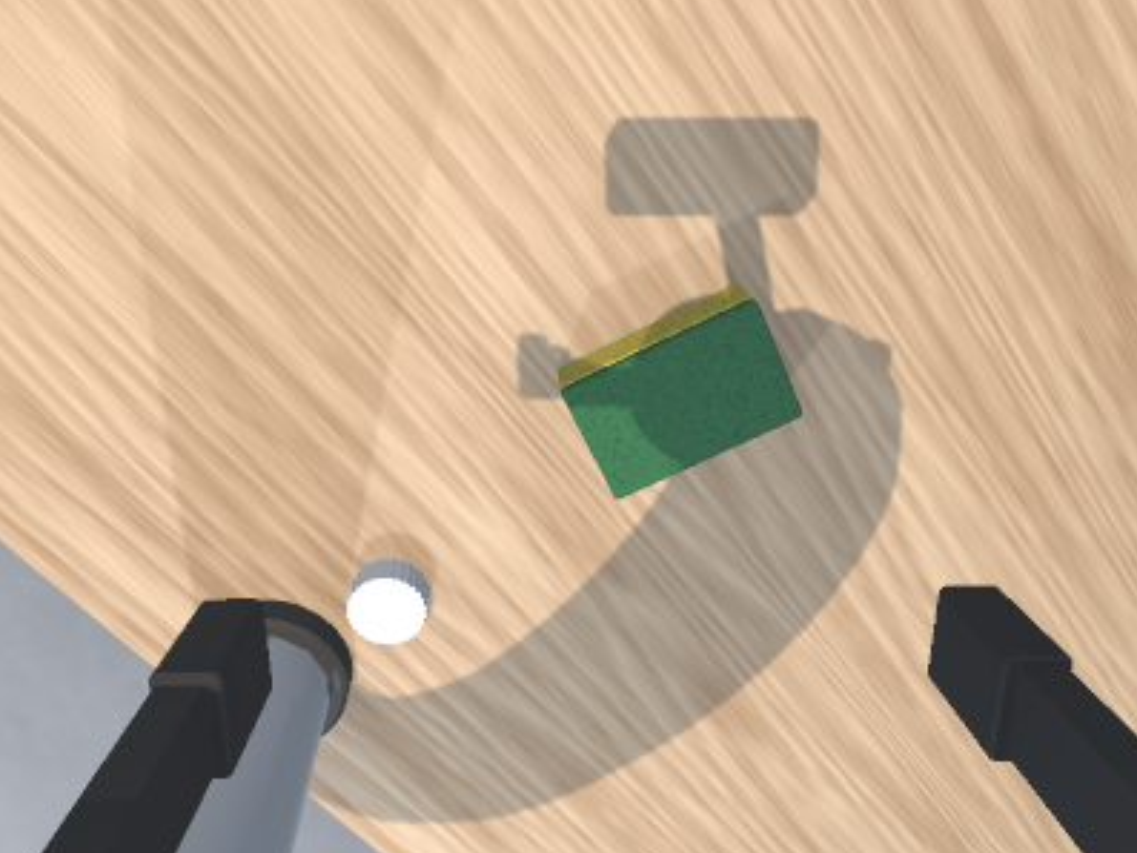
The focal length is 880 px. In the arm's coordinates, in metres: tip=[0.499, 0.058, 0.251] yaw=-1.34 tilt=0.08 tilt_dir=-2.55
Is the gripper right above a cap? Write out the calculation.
Cap: pixel (388, 602)
Going straight down, the gripper lands at: (531, 241)
Error right in the image: about -0.078 m
Error up in the image: about -0.184 m
Image right, in the arm's axes = (cos(yaw), sin(yaw)) = (cos(-1.34), sin(-1.34)) = (0.229, -0.973)
Image up, in the arm's axes = (-sin(yaw), cos(yaw)) = (0.973, 0.229)
Move = error right * image right + error up * image up = -0.078 * (0.229, -0.973) + (-0.184) * (0.973, 0.229) = (-0.197, 0.034) m
Target = tip + move = (0.499, 0.058) + (-0.197, 0.034) = (0.302, 0.092) m
Length of the move = sqrt((-0.197)^2 + 0.034^2) = 0.200 m
Lined up (within 0.02 m)? 0.200 >= 0.02, so no
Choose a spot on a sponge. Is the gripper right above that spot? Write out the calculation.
Sponge: pixel (680, 390)
Going straight down, the gripper lands at: (531, 241)
Error right in the image: about 0.066 m
Error up in the image: about -0.064 m
Image right, in the arm's axes = (cos(yaw), sin(yaw)) = (cos(-1.34), sin(-1.34)) = (0.229, -0.973)
Image up, in the arm's axes = (-sin(yaw), cos(yaw)) = (0.973, 0.229)
Move = error right * image right + error up * image up = 0.066 * (0.229, -0.973) + (-0.064) * (0.973, 0.229) = (-0.047, -0.079) m
Target = tip + move = (0.499, 0.058) + (-0.047, -0.079) = (0.452, -0.021) m
Length of the move = sqrt((-0.047)^2 + (-0.079)^2) = 0.092 m
Lined up (within 0.02 m)? 0.092 >= 0.02, so no
